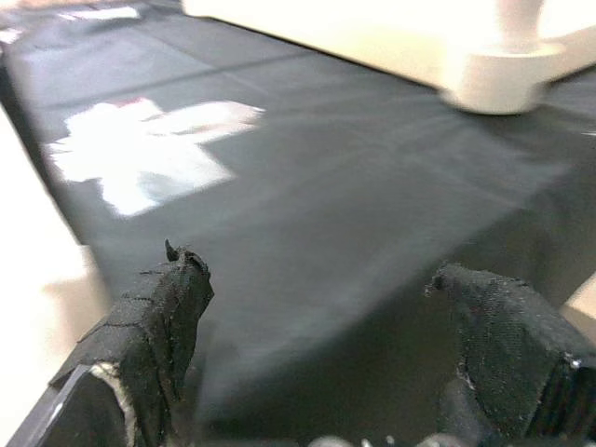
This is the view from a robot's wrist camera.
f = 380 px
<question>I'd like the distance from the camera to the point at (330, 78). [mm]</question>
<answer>324 mm</answer>
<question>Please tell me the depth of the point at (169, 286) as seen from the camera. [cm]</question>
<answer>8.1 cm</answer>
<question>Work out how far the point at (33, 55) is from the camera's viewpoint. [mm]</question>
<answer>405 mm</answer>
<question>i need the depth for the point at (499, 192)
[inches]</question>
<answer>7.3 in</answer>
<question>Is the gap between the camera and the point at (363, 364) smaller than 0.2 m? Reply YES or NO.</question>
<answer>YES</answer>
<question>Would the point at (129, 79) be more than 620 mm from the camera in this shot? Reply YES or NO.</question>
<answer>NO</answer>
